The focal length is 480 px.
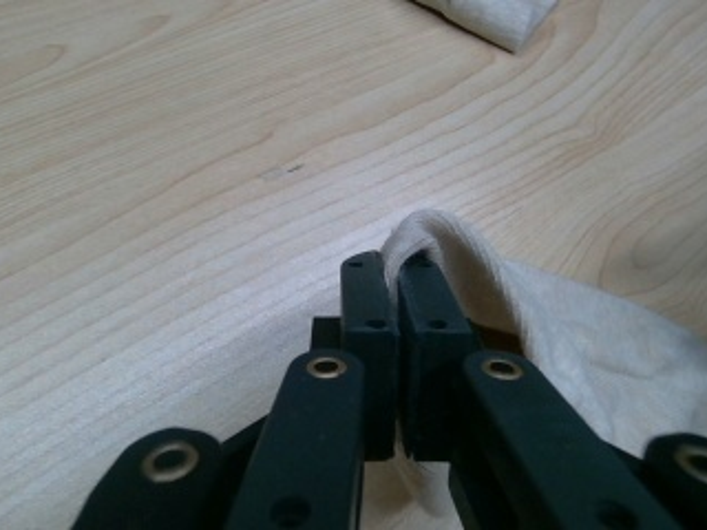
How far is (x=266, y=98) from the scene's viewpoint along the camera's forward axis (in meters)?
0.209

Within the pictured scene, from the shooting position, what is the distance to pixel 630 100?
9.58 inches

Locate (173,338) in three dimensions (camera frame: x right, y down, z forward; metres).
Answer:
(-0.056, 0.023, 0.146)

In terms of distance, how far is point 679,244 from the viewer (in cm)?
19.5

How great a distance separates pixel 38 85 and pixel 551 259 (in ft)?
0.719

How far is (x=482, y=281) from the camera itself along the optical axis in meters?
0.118

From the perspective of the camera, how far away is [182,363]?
0.468 feet

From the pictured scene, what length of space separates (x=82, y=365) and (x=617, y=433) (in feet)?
0.508

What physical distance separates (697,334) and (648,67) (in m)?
0.163

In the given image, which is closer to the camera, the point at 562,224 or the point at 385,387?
the point at 385,387

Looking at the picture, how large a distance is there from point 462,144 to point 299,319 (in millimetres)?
110

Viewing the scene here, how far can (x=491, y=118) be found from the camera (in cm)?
22.2

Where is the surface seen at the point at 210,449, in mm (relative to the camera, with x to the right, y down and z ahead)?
(-18, 23, 60)

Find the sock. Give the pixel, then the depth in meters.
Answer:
(599,354), 0.156 meters

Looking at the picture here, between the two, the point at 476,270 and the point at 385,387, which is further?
the point at 476,270

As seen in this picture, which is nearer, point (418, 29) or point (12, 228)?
point (12, 228)

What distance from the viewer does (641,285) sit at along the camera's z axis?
0.594 ft

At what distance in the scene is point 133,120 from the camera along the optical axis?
0.628 feet
